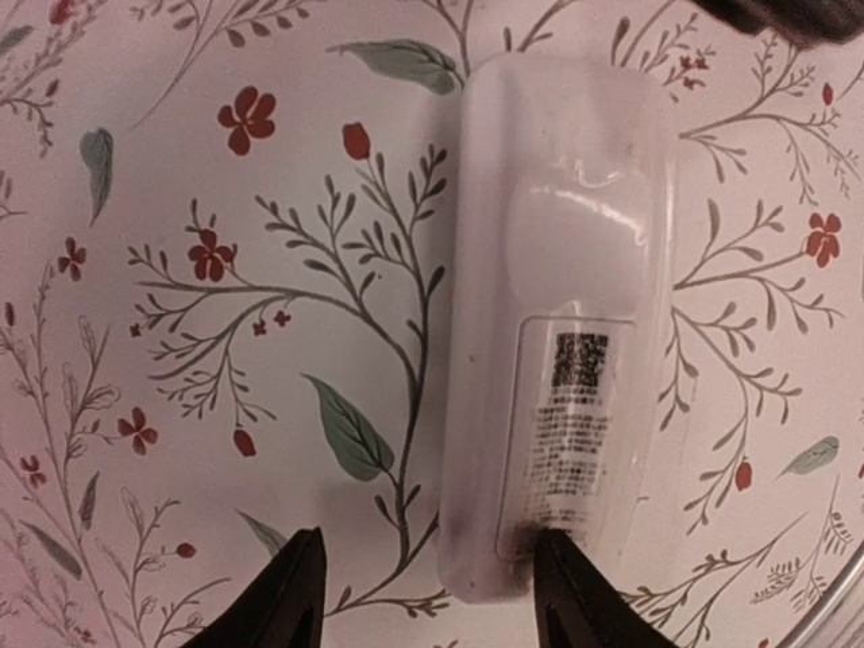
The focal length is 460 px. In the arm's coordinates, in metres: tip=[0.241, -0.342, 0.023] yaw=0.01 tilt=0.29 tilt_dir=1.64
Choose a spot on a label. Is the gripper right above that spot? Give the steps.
Label: pixel (564, 388)
Going straight down, the gripper lands at: (430, 520)
Offset right in the image ≈ 0.026 m
Offset up in the image ≈ 0.040 m
Image right, in the arm's axes = (cos(yaw), sin(yaw)) = (cos(0.01), sin(0.01)) = (1.000, 0.010)
Image up, in the arm's axes = (-sin(yaw), cos(yaw)) = (-0.010, 1.000)
Move = offset right × image right + offset up × image up = 0.026 × (1.000, 0.010) + 0.040 × (-0.010, 1.000) = (0.026, 0.040) m
Goal = tip + move = (0.241, -0.342) + (0.026, 0.040) = (0.267, -0.302) m
Length of the move = √(0.026² + 0.040²) = 0.048 m
Lined up (within 0.02 m)? 0.048 ≥ 0.02, so no
